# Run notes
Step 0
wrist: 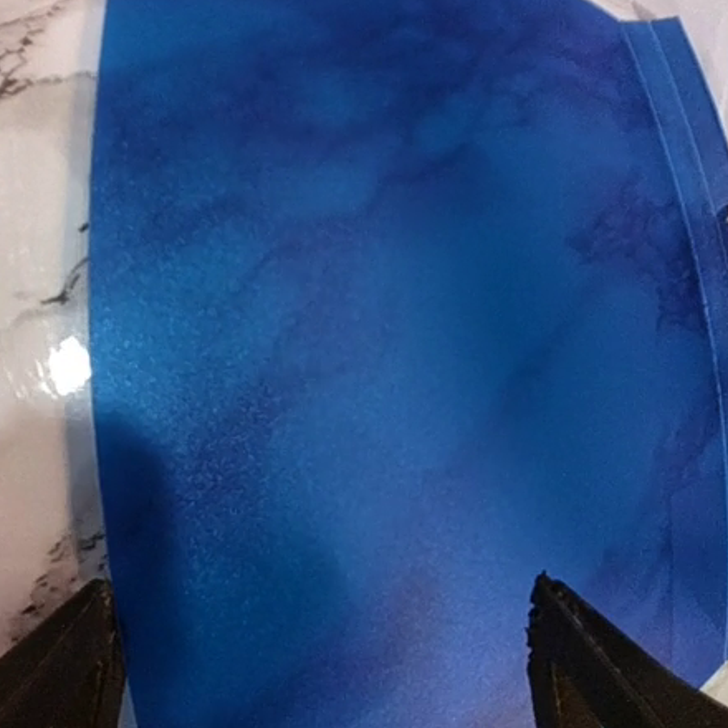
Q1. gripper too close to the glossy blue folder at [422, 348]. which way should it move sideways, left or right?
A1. left

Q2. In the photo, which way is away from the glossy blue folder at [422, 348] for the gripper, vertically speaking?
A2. down

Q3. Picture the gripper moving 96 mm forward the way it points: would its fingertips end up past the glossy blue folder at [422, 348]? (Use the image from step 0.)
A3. yes

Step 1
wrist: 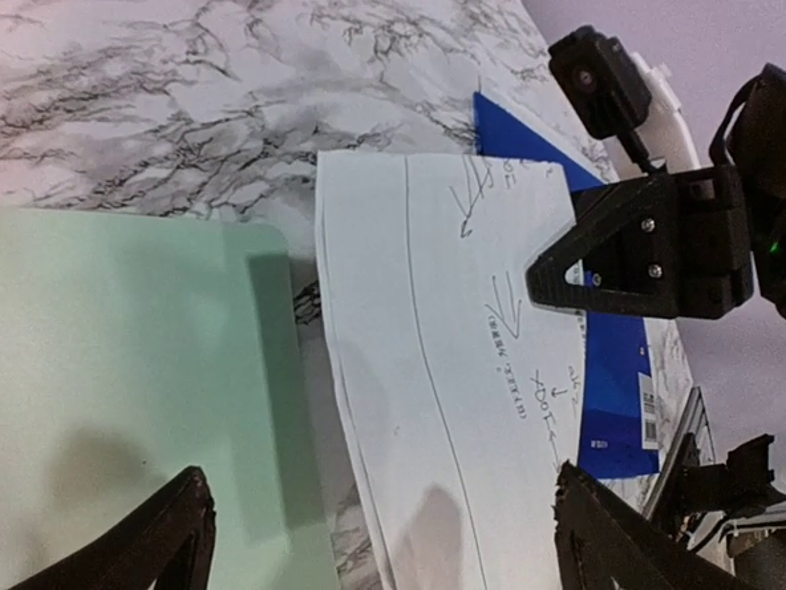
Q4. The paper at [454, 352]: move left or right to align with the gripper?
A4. left

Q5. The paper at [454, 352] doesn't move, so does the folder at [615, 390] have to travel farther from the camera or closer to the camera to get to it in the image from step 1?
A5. closer

